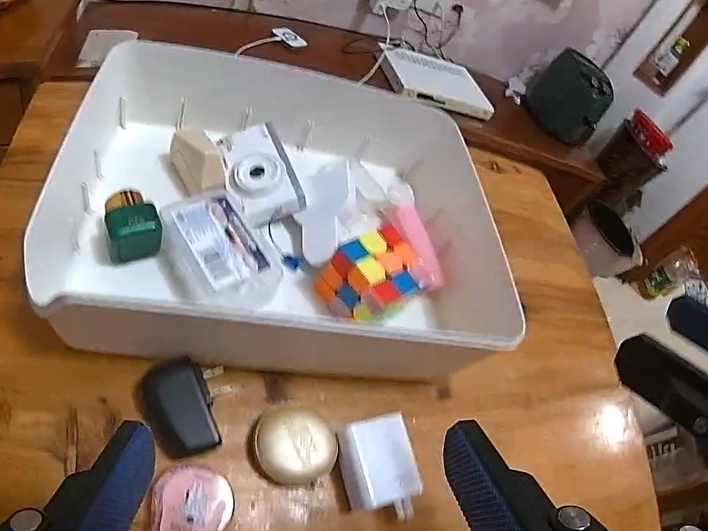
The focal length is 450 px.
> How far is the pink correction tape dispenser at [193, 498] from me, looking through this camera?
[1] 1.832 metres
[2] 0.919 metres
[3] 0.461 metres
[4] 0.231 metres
4
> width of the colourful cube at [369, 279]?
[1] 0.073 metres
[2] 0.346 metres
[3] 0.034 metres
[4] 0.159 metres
1
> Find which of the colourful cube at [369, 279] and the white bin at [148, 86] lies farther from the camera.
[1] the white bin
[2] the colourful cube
1
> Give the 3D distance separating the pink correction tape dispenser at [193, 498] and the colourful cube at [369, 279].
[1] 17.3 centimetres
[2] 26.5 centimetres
1
